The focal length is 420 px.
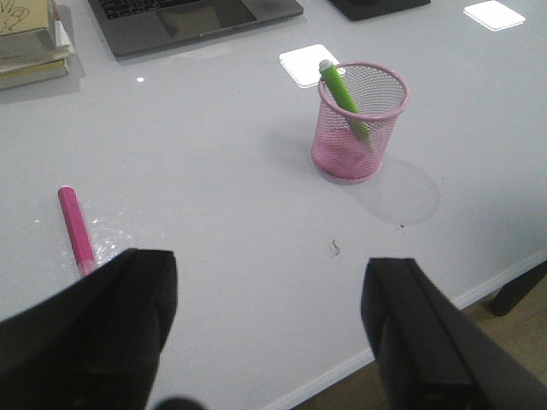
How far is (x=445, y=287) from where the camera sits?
1.291 feet

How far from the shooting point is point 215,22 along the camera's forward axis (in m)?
0.636

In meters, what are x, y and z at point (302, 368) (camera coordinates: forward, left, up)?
(0.343, -0.023, -0.148)

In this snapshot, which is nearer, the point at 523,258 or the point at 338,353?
the point at 338,353

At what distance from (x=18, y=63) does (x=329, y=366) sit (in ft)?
1.659

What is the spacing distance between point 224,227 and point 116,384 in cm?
35.1

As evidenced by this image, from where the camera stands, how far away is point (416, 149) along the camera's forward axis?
0.502m

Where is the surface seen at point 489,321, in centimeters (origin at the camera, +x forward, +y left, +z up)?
(115.8, -58.9, -37.2)

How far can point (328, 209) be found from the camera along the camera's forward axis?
441mm

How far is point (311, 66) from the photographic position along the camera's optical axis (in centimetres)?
59.5

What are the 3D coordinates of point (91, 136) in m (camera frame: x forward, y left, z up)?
(0.493, 0.214, 0.058)

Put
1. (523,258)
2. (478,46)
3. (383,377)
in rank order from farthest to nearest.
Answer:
(478,46) → (523,258) → (383,377)

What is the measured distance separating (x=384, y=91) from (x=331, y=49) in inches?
8.44

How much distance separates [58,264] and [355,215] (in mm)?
292

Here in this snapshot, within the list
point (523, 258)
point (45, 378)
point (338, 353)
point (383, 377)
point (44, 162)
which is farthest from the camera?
point (44, 162)

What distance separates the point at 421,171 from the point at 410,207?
57 mm

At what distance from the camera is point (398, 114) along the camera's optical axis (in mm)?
393

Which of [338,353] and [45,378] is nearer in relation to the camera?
[45,378]

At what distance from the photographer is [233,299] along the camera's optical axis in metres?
0.377

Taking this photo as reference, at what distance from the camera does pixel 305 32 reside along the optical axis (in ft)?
2.124

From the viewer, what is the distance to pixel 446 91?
573mm

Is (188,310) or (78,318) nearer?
(78,318)

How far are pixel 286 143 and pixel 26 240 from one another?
0.945 ft
